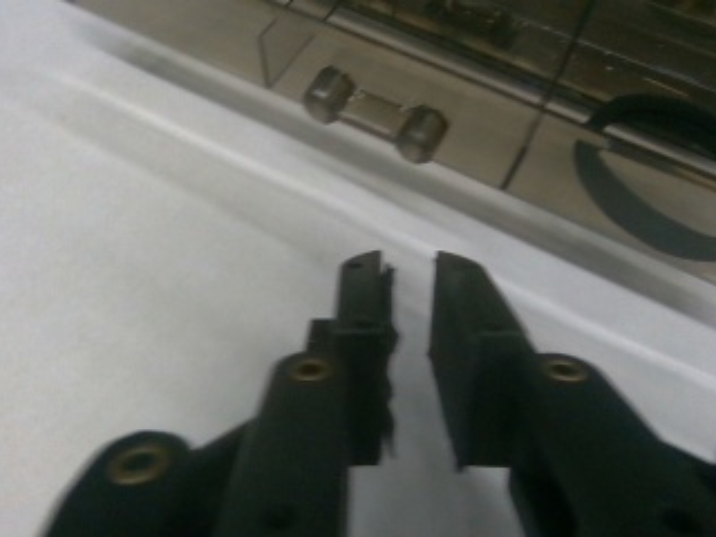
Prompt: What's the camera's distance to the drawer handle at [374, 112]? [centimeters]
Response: 11.7 cm

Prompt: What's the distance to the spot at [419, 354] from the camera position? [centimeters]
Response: 13.0 cm

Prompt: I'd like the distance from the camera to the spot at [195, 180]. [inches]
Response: 6.0 in

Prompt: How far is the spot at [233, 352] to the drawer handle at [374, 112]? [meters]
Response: 0.070 m

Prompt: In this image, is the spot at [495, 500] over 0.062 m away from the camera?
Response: yes

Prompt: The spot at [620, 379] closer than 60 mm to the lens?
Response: no

